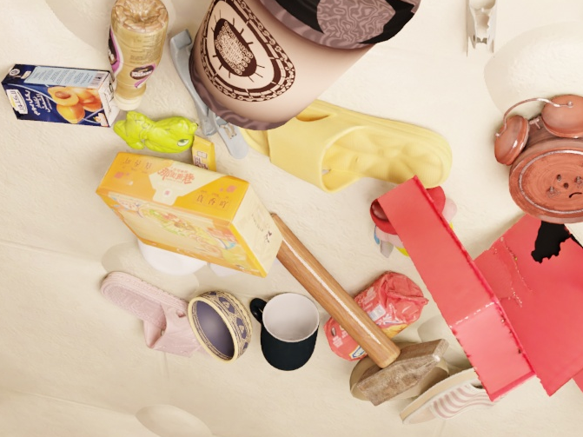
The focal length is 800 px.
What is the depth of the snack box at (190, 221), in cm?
100.9
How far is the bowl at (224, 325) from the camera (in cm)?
121.8
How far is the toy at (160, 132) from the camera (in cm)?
97.9
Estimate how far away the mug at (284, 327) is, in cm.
120.4
